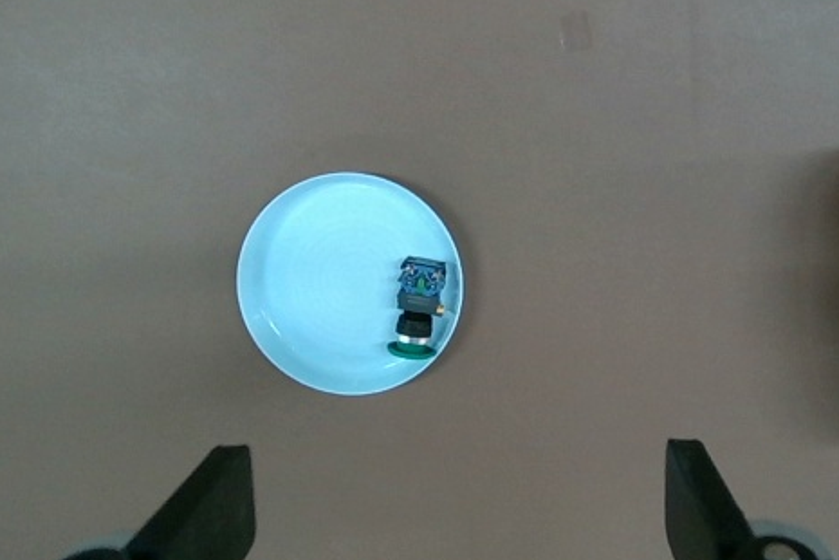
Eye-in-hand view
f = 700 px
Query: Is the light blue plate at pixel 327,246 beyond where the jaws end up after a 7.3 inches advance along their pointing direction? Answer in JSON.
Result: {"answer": true}
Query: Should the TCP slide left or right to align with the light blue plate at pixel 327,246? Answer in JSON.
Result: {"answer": "left"}
